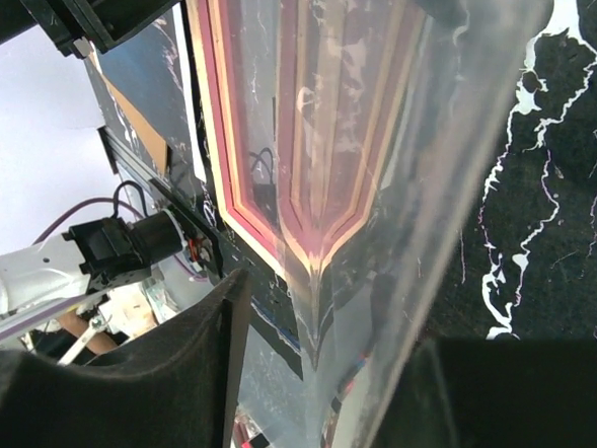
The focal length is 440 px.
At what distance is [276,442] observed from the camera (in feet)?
2.459

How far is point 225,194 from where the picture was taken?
0.392 meters

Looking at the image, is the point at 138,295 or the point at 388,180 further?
the point at 138,295

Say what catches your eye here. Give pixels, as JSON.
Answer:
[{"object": "tilted clear pane", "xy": [401, 130]}]

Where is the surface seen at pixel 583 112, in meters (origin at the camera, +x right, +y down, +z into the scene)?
(0.095, -0.037, 0.143)

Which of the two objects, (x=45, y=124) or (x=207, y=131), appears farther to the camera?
(x=45, y=124)

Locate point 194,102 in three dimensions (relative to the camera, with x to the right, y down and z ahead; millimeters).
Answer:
(-91, -106, 387)

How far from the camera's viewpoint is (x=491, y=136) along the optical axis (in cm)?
17.5

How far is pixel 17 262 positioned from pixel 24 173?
0.340m

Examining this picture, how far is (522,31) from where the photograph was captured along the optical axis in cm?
14.8

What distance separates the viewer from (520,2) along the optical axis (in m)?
0.144

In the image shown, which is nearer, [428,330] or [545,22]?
[545,22]

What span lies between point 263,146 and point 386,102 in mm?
136

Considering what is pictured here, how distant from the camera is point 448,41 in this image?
171 millimetres

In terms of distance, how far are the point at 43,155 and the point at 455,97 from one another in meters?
0.757

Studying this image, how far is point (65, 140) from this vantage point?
757 mm

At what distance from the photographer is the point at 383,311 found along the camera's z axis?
0.964 ft

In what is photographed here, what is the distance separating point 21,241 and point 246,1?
0.725 meters
